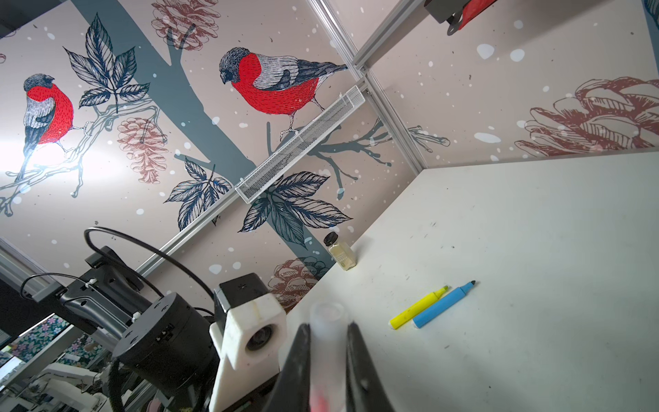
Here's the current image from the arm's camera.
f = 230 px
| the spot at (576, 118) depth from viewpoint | 43.8 centimetres |
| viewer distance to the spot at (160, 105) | 63.2 centimetres |
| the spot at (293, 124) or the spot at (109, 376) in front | the spot at (109, 376) |
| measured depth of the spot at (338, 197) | 80.6 centimetres |
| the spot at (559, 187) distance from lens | 41.3 centimetres |
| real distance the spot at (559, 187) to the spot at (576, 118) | 13.9 centimetres |
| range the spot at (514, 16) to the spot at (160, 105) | 83.0 centimetres |
